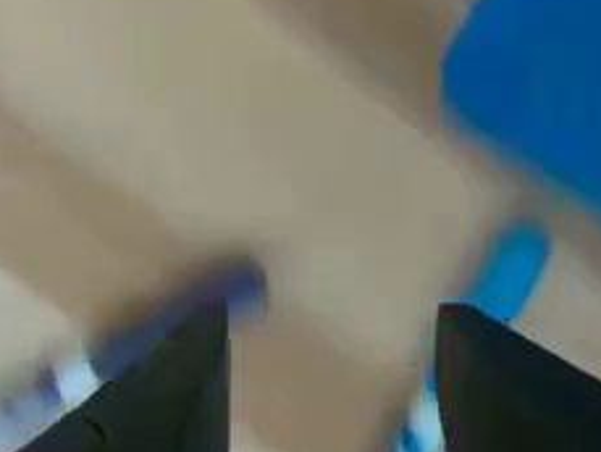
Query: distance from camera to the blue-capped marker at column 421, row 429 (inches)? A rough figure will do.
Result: 9 in.
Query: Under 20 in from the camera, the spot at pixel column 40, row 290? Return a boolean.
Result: True
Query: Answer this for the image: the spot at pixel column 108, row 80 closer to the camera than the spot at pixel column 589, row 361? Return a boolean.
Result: True
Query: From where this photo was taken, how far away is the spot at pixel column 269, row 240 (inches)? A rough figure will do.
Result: 8 in.
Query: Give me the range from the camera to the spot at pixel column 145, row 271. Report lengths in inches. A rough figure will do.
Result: 8 in.
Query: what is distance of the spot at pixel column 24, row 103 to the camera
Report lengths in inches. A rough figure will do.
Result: 7 in.
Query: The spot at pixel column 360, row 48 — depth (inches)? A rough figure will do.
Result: 7 in.
